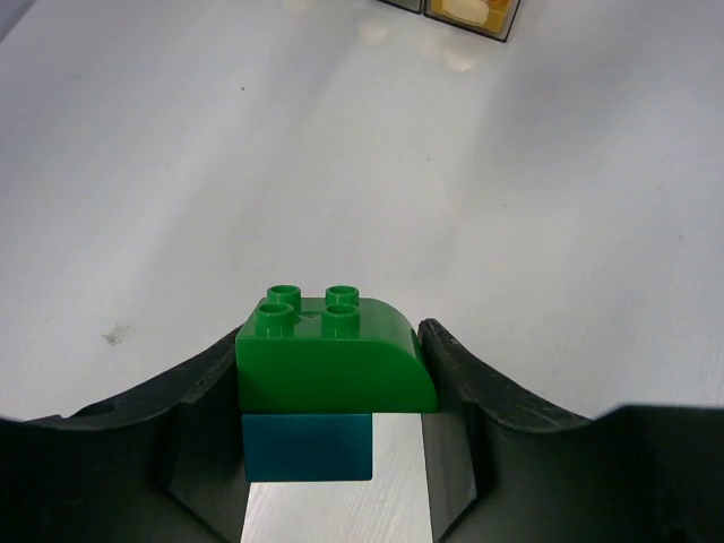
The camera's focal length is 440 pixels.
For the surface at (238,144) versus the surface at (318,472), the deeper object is the surface at (238,144).
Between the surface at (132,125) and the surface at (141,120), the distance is 0.8 centimeters.
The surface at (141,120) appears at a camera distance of 37.1 centimeters.
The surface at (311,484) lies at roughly 28.7 centimeters from the camera.
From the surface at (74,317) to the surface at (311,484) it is 21.3 centimeters.
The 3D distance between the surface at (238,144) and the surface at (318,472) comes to 31.2 centimeters.
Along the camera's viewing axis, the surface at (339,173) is 34.9 centimeters out.
